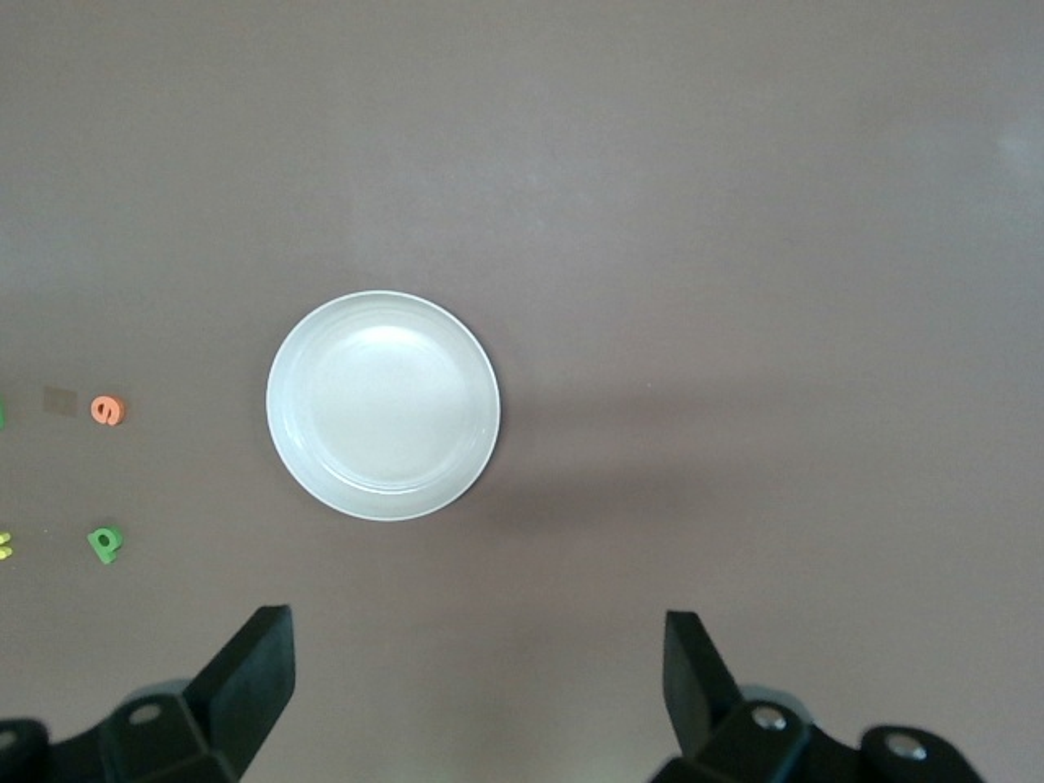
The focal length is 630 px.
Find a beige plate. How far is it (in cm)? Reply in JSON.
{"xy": [384, 405], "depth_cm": 55.5}
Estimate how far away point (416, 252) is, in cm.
53.8
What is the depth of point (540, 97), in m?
0.52
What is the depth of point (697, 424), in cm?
55.8
